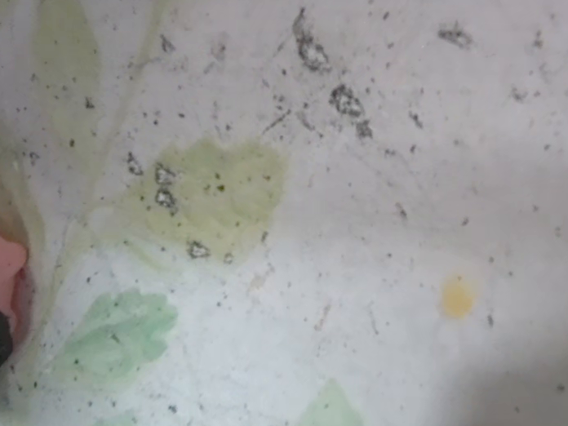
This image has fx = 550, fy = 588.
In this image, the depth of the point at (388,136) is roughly 11.4 cm.
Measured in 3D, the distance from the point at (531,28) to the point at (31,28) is 14.2 cm.
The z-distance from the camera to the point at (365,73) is 11.6 cm.
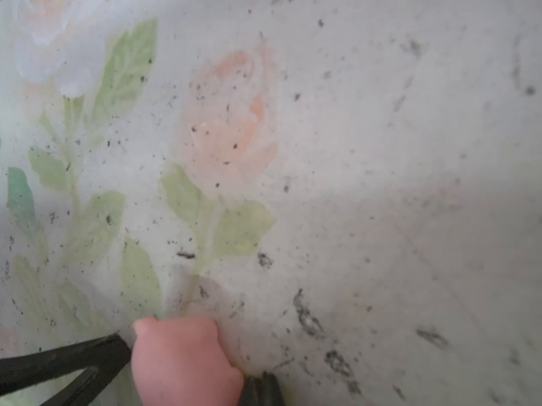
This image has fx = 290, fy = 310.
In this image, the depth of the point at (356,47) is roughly 8.5 cm.
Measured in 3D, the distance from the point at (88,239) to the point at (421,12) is 15.9 cm.
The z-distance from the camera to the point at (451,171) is 7.3 cm.
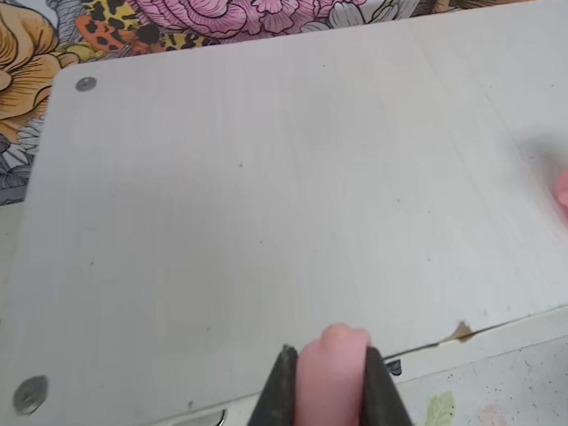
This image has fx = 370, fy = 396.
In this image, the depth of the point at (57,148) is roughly 21.7 cm.
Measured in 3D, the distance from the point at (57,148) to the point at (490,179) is 23.7 cm.
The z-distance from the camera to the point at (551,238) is 16.8 cm.
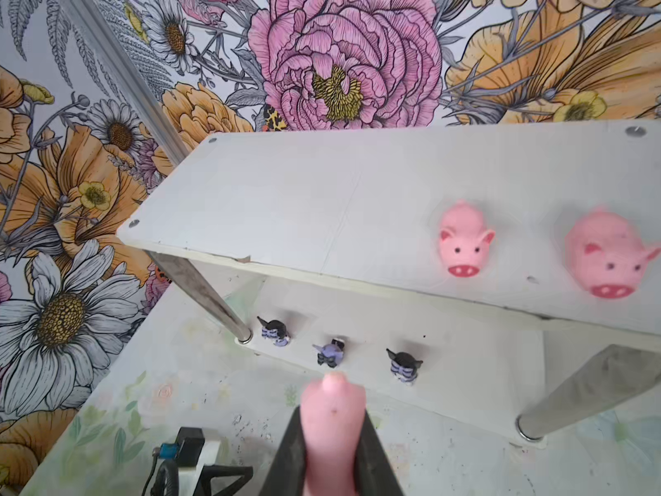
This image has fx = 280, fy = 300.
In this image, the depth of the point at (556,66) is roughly 39.6 cm.
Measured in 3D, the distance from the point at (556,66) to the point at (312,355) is 53.7 cm.
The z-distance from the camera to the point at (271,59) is 52.6 cm.
